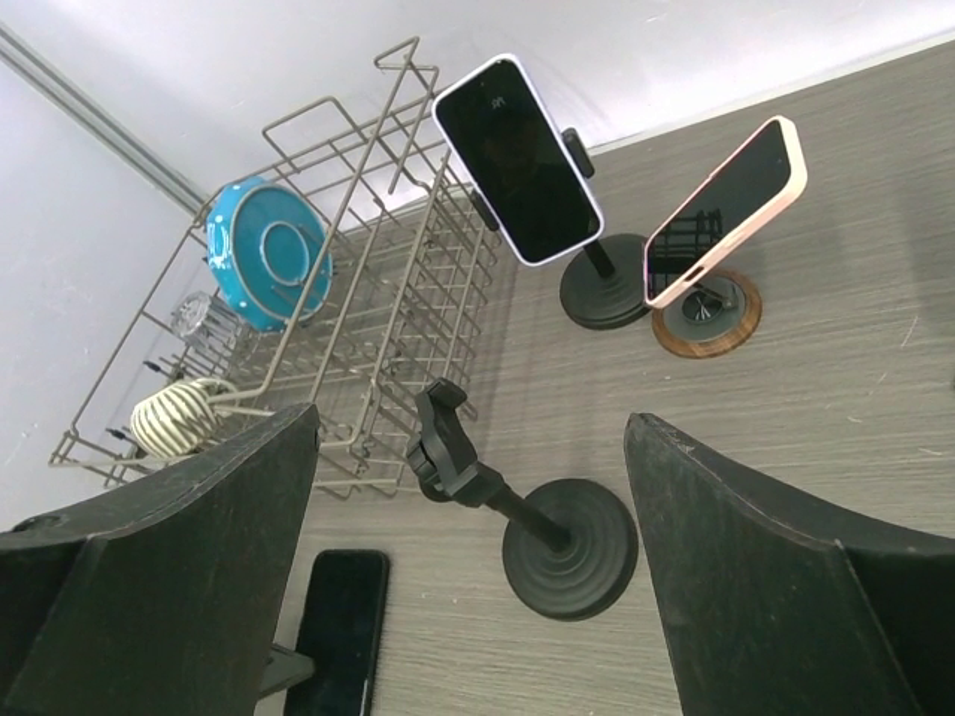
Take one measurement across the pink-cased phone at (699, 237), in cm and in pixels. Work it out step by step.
Actual size ≈ 15.1 cm
Endpoints: (644, 290), (798, 143)
Apparent size = √((798 - 644)² + (290 - 143)²) = 213 px
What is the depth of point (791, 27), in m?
0.594
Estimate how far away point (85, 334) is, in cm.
80.0
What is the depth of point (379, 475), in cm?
61.6
